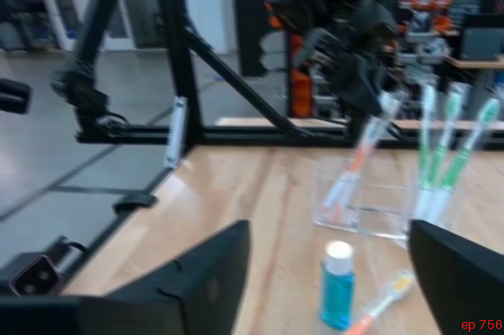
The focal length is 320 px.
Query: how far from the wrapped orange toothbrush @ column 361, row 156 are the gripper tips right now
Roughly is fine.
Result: About 12 inches
